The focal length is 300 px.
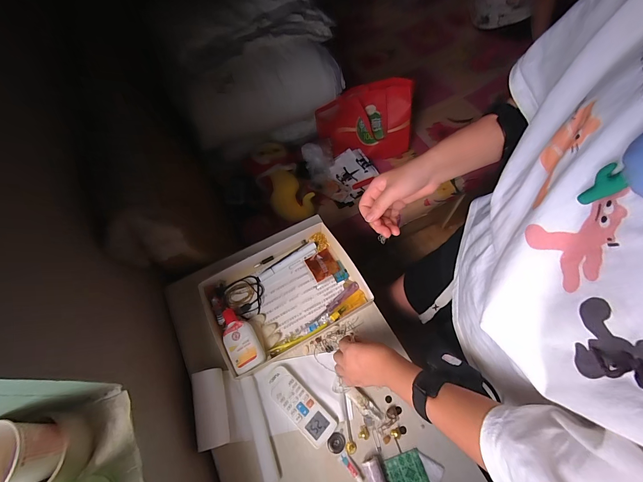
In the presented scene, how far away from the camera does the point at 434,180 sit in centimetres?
40.3

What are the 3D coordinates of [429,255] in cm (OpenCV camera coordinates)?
(51.9, 6.8, 143.8)

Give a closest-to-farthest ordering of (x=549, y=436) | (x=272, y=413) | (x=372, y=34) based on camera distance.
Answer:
(x=549, y=436) < (x=272, y=413) < (x=372, y=34)

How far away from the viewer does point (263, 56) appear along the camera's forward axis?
95.7 cm

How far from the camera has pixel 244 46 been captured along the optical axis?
911 millimetres

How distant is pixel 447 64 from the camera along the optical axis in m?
1.44

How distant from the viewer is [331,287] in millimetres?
654

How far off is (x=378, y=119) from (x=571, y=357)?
0.99 metres

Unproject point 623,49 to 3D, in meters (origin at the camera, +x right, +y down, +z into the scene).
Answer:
(0.222, -0.141, 0.221)

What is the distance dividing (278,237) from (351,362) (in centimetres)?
34.8

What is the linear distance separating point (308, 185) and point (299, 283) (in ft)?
1.83

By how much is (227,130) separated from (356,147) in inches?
18.50

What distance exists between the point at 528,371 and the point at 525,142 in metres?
0.23

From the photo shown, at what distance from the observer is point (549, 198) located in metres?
0.24

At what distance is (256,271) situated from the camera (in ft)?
2.23

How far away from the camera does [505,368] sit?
389 millimetres

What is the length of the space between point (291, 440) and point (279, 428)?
0.100 feet

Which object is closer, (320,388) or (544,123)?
(544,123)

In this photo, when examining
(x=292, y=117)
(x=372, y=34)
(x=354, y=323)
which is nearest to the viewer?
(x=354, y=323)

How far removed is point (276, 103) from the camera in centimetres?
102.2

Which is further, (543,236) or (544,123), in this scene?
(544,123)

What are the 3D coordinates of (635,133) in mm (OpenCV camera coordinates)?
(200, -69, 191)

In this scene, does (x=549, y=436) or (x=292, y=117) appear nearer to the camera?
(x=549, y=436)
